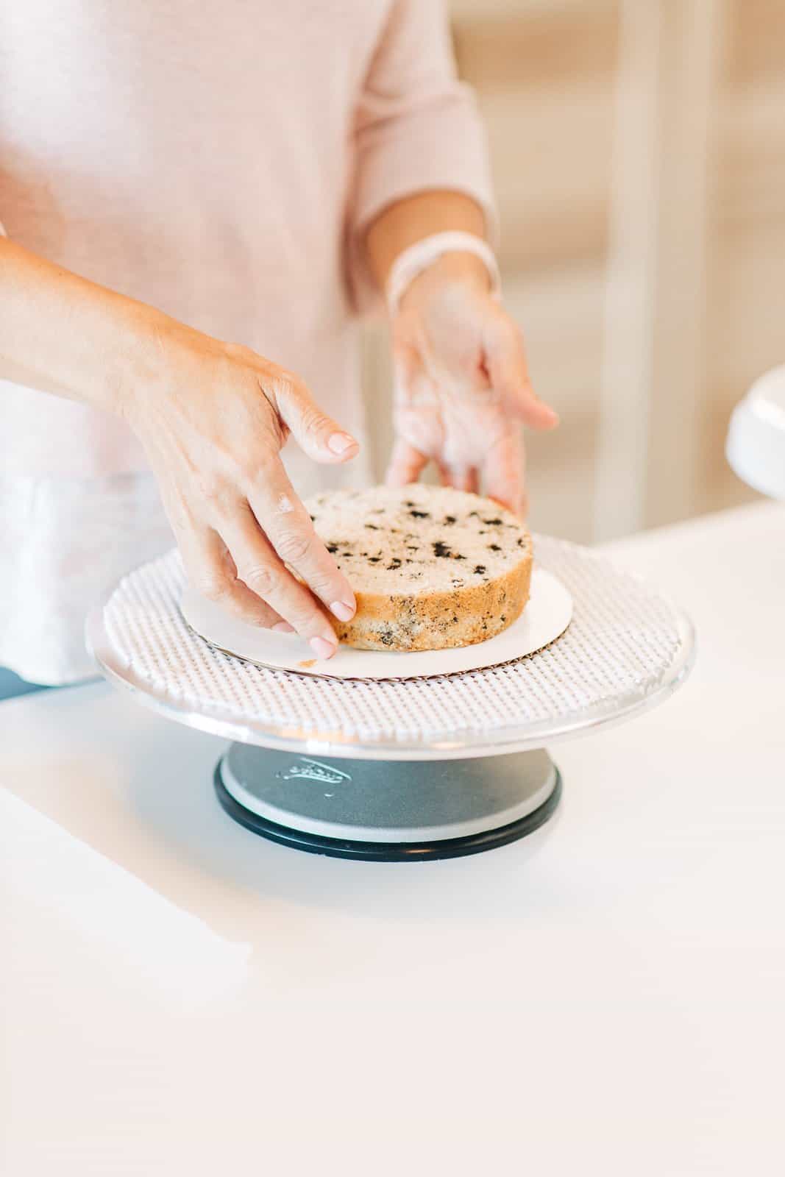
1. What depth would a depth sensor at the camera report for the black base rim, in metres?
0.934 m
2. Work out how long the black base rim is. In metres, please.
0.153 m
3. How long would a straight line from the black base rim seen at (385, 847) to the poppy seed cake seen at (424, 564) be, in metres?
0.154 m
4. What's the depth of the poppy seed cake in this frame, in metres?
0.998 m
